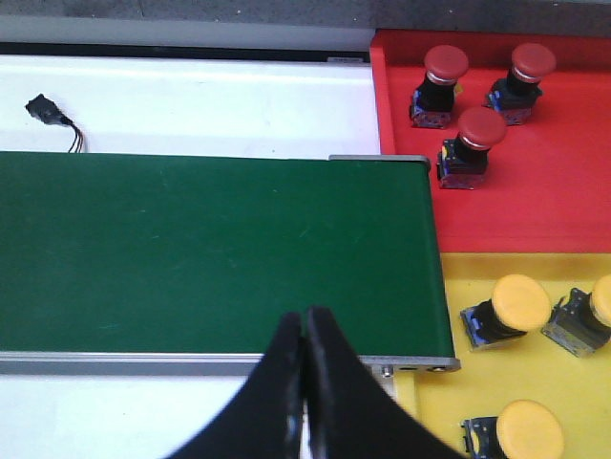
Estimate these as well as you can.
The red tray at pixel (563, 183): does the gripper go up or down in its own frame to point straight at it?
In the tool frame, the vertical direction toward the red tray at pixel (563, 183) is down.

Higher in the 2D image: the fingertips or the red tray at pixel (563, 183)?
In the 2D image, the red tray at pixel (563, 183) appears higher than the fingertips.

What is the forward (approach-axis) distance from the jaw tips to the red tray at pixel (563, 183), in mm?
Depth-wise, along the approach, the red tray at pixel (563, 183) lies in front of the fingers by 327 mm.

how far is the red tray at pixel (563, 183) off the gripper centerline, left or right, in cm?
The lateral offset of the red tray at pixel (563, 183) from the gripper fingertips is 23.6 cm right.

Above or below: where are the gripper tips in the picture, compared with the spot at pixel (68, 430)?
The gripper tips appear above the spot at pixel (68, 430) in the picture.

